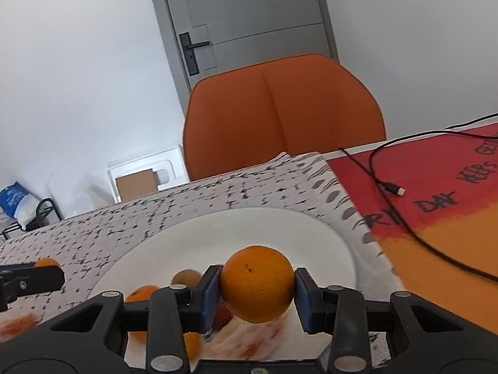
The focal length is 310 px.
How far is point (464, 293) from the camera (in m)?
0.185
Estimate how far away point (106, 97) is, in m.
1.516
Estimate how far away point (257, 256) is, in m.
0.130
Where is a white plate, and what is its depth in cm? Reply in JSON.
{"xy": [200, 242], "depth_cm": 28.1}
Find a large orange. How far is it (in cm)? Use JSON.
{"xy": [258, 276], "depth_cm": 12.2}
